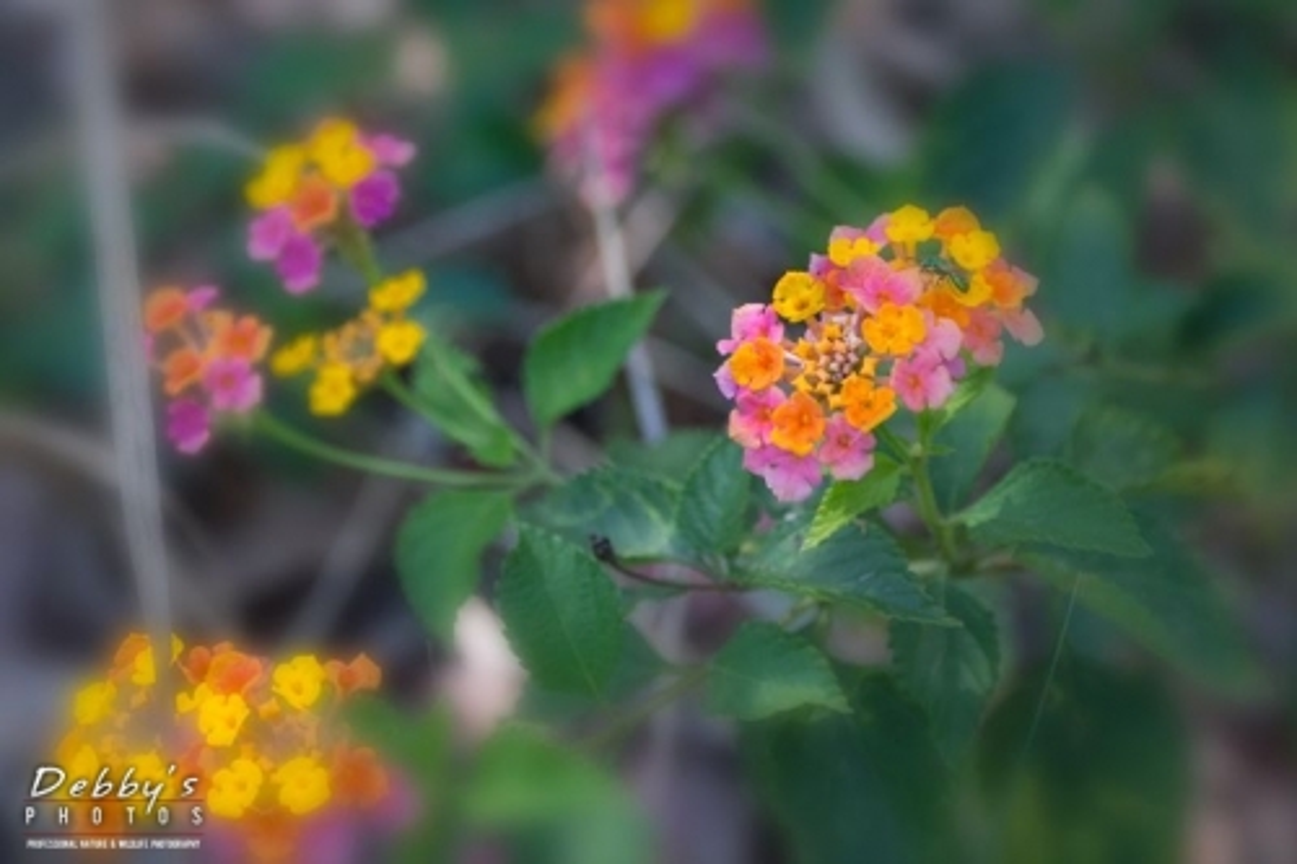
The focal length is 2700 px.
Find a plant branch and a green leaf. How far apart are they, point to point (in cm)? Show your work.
Plant branch: at (380, 463), depth ≈ 32.6 cm
Green leaf: at (1158, 605), depth ≈ 30.6 cm
Offset across the image ≈ 9.2 cm
Depth offset = 32.6 - 30.6 = 2.0 cm
Total distance = √(offset across the image² + depth offset²) = √(9.2² + 2.0²) = 9.4 cm
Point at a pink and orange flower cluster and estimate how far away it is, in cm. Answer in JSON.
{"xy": [232, 740], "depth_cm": 27.7}
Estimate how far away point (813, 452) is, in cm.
26.6
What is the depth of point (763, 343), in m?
0.269
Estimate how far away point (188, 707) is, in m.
0.283
